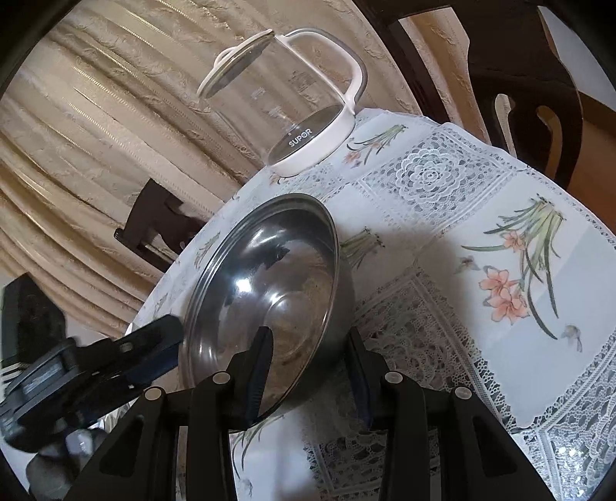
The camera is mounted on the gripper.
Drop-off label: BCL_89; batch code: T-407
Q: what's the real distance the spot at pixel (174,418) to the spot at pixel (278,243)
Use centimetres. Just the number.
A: 13.9
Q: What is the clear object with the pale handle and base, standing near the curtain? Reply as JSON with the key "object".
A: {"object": "glass electric kettle"}
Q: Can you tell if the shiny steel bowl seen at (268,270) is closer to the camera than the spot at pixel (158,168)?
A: yep
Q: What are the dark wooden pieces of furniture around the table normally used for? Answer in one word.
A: Sitting
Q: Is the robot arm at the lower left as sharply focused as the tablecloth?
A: No, it's blurrier
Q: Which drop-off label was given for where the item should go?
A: The drop-off label is BCL_89.
